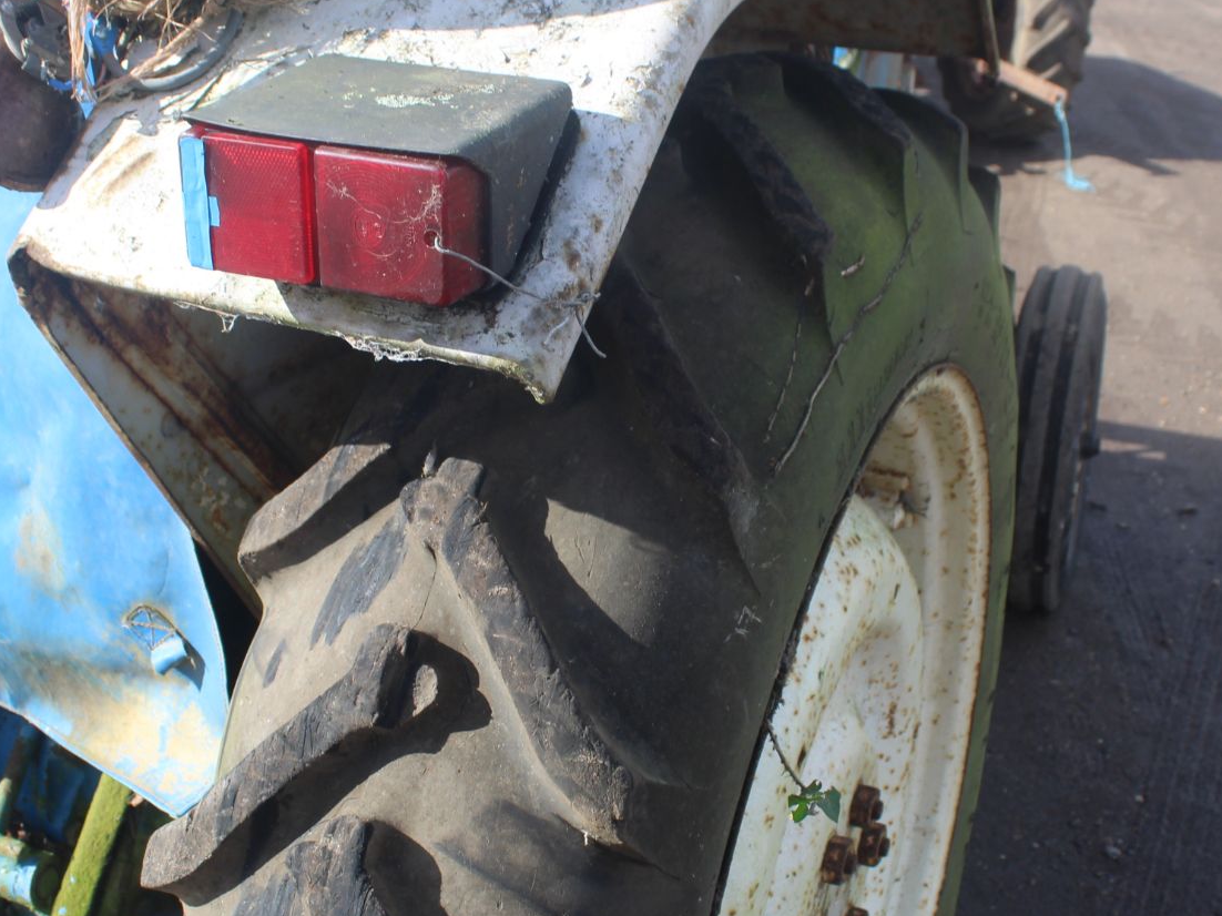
1. From the camera's point of view, is the red tail light lens seen at x=335, y=215 more than 42 centimetres away?
yep
2. How far does the camera sit from the large tractor tyre seen at x=1057, y=426 (centimetres)? No need to be exact. Reply in plain English.
It's about 269 centimetres away.
3. depth of the white painted mudguard seen at x=492, y=17
In centimetres, please. No need to be exact. Reply in plain English.
Its depth is about 112 centimetres.
4. How far is the rear light housing seen at x=372, y=174 from me, looking through this camera (centimetres)? No need to be exact. Reply in plain English.
The camera is 97 centimetres from the rear light housing seen at x=372, y=174.
5. What is the distance between the camera and point x=305, y=555 (centimetres)? No need to be exact. Reply in plain English.
Its depth is about 119 centimetres.
6. depth from camera for point x=59, y=445
In centimetres, please. No need to be exact. Reply in plain English.
Approximately 137 centimetres.
